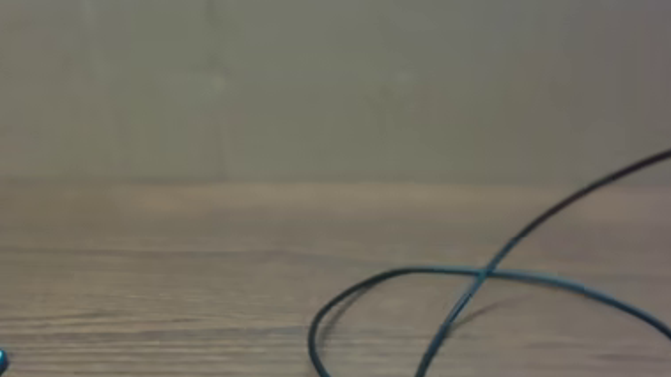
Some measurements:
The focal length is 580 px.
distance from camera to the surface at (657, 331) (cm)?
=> 40.3 centimeters
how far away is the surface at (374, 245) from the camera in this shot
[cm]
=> 51.0 centimeters
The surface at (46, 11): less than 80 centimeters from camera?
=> yes
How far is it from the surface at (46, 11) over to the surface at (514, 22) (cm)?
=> 47.3 centimeters
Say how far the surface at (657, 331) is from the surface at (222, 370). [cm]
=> 28.2 centimeters
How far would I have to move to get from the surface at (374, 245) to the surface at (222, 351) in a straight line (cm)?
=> 18.1 centimeters
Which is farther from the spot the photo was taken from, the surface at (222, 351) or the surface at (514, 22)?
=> the surface at (514, 22)
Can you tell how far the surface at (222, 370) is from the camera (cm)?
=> 36.1 centimeters
